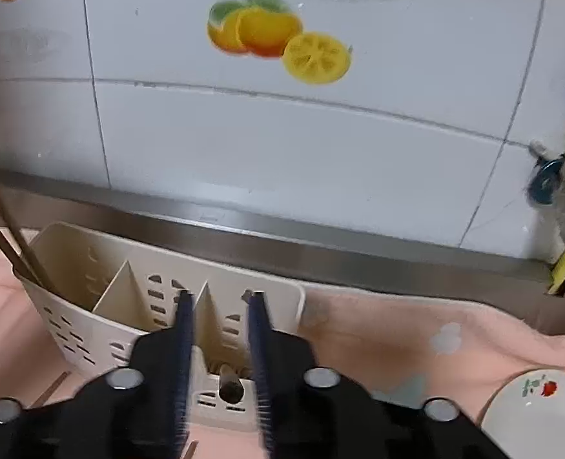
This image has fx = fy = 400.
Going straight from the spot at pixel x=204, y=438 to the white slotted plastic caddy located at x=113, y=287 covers 14.9 cm.
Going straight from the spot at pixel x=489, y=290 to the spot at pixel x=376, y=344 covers 12.2 cm.
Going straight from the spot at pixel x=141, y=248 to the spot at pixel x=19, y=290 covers 22.0 cm.
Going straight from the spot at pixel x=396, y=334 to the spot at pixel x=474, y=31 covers 27.1 cm.
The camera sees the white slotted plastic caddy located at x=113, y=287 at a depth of 26.7 cm.
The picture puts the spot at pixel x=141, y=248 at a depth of 26.4 cm.
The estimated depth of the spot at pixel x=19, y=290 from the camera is 36.4 cm.
